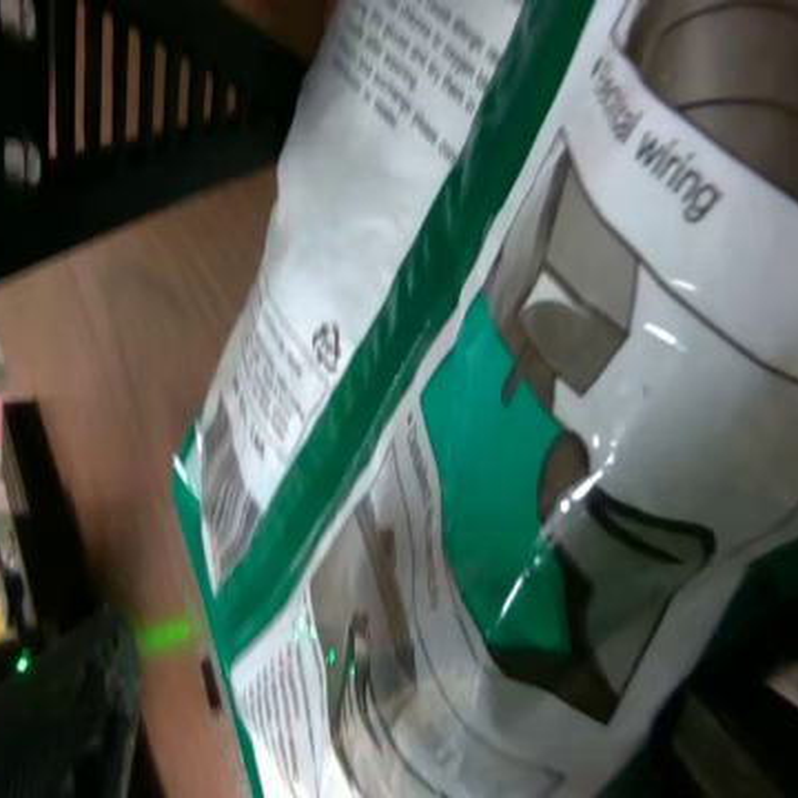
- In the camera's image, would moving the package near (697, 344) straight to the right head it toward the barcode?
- no
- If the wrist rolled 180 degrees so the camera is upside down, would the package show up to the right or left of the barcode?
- left
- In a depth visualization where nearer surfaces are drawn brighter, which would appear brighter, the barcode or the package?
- the package
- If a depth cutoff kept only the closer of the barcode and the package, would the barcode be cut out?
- yes
